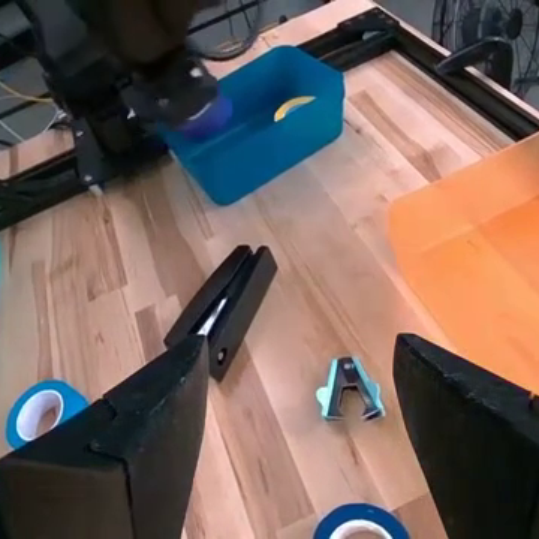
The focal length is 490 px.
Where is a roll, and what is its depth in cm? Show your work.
Pixel: (51, 396)
Edges: (7, 428), (74, 389)
Size in the image = sqrt((74 - 7)^2 + (428 - 389)^2) = 78 px
Actual size ≈ 6.1 cm
Distance = focal length * actual size / size in the image = 490 * 6.1 / 78 = 38.3 cm
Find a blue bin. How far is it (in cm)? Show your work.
Pixel: (238, 159)
Edges: (186, 168), (338, 71)
Size in the image = sqrt((338 - 186)^2 + (168 - 71)^2) = 180 px
Actual size ≈ 18.7 cm
Distance = focal length * actual size / size in the image = 490 * 18.7 / 180 = 50.9 cm
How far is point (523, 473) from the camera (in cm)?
6.3
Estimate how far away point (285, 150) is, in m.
0.51
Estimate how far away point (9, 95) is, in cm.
259.4
